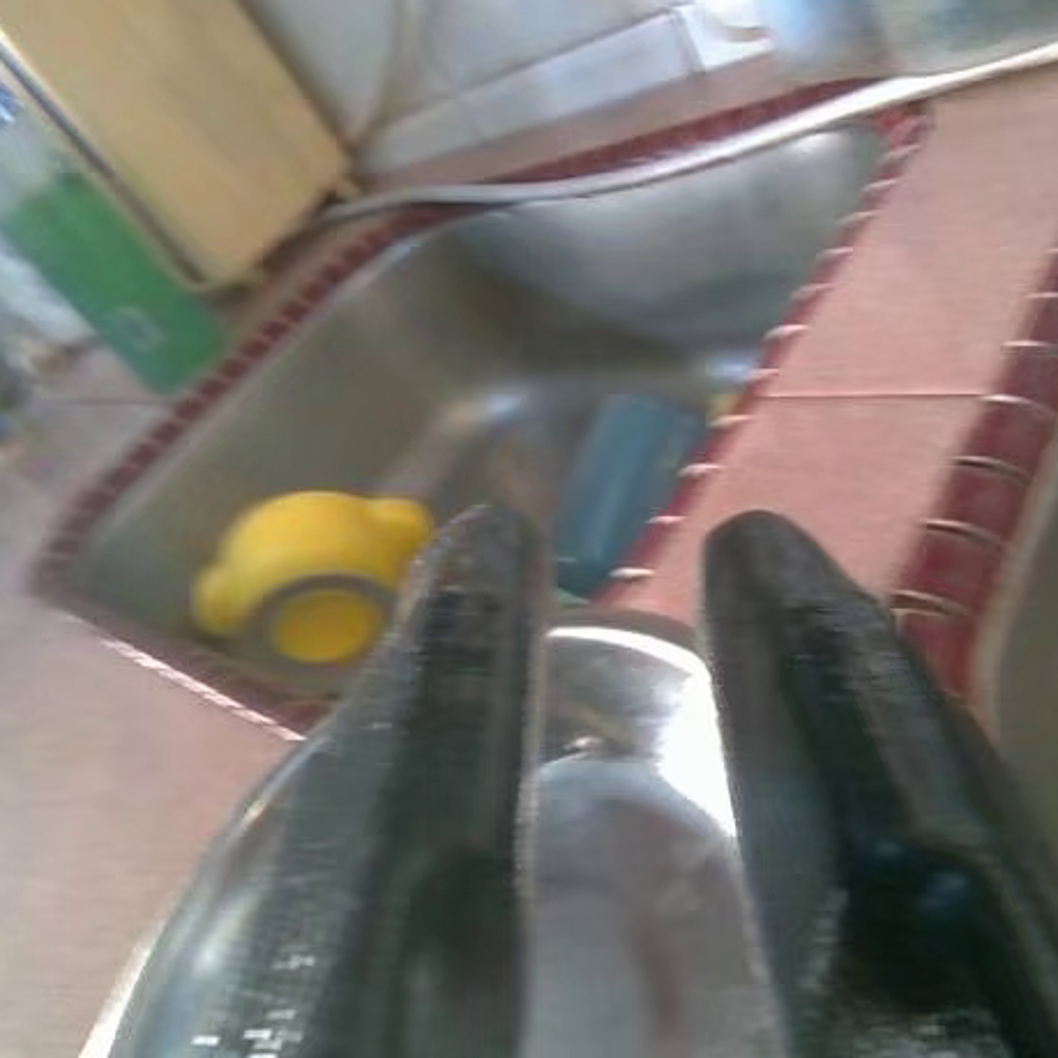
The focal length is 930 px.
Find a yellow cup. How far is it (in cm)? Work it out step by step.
Pixel: (307, 579)
Edge pixels: (219, 540), (393, 594)
Span in pixels = √((393 - 219)² + (594 - 540)²) = 182 px
Real span ≈ 10.5 cm
Depth = focal length × real span / span in pixels = 930 × 10.5 / 182 = 53.7 cm
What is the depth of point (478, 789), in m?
0.062
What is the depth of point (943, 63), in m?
0.328
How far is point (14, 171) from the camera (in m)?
0.513
